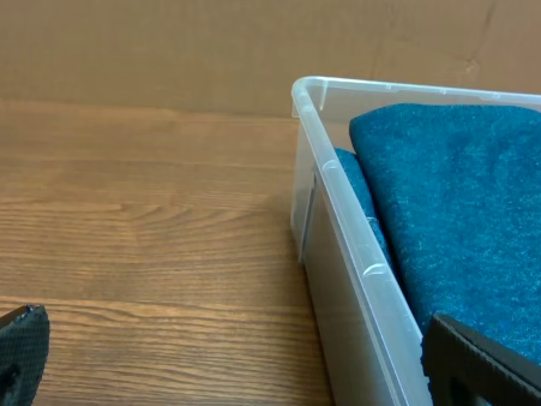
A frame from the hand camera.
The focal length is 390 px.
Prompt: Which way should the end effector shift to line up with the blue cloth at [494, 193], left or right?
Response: right

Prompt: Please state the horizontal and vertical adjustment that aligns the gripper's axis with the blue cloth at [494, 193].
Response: right 14.4 cm; down 2.3 cm

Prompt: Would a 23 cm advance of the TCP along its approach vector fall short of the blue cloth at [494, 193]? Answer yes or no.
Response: no

